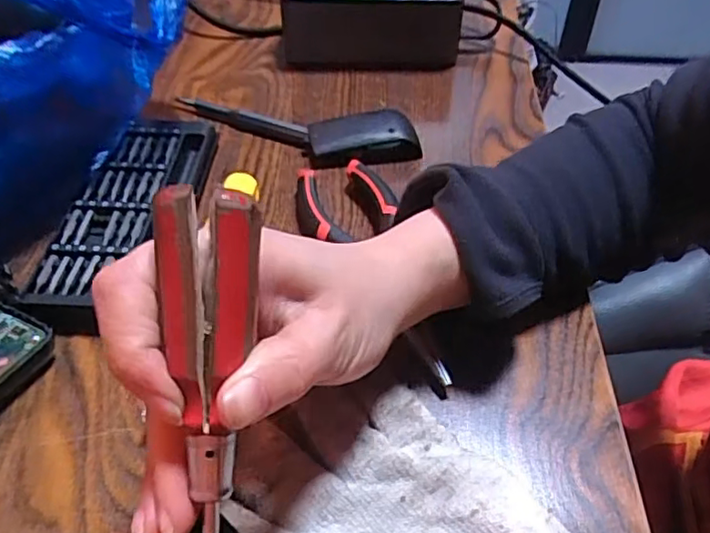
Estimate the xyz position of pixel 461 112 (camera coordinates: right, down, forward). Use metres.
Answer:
(0.076, -0.105, 0.434)

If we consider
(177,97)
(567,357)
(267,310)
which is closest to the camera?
(267,310)

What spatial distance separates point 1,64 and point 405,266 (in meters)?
0.204

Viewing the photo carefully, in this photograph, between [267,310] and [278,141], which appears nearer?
[267,310]

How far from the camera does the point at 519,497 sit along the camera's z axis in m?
0.212

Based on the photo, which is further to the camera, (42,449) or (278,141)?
(278,141)

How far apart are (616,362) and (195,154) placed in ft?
1.277

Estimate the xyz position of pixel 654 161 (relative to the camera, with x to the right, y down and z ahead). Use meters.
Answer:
(0.138, -0.047, 0.274)

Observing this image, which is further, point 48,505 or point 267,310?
point 48,505

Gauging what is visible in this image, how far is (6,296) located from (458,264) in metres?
0.208

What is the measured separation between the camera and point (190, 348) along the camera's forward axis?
0.155 m

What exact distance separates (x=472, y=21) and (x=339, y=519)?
0.403 meters

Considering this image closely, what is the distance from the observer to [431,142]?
40.8 cm

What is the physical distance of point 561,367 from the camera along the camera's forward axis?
27.8 centimetres

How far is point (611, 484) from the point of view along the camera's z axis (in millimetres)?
234

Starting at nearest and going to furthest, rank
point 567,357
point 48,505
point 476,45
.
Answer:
1. point 48,505
2. point 567,357
3. point 476,45

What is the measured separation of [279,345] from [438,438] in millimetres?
105

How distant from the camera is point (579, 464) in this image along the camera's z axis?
24.1 cm

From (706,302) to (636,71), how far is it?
1.446m

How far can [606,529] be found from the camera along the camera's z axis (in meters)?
0.220

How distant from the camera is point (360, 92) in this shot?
448mm

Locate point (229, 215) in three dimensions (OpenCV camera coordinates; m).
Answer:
(-0.031, -0.012, 0.156)

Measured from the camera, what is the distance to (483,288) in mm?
245
